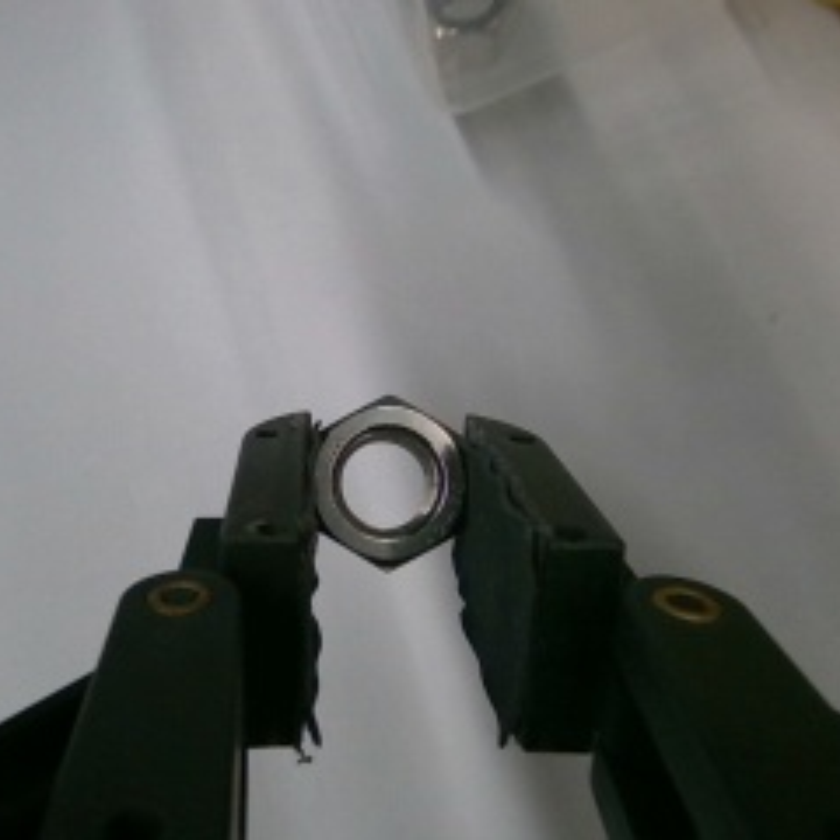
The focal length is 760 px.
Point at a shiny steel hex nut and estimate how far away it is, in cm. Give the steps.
Location: (390, 421)
Edge pixels: (353, 552), (422, 414)
Size in the image = √((422 - 353)² + (552 - 414)²) = 154 px
Physical size ≈ 2.2 cm
Depth = focal length · physical size / size in the image = 760 · 2.2 / 154 = 10.9 cm
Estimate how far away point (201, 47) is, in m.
0.20
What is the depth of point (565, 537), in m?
0.08
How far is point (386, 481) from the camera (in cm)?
16.4
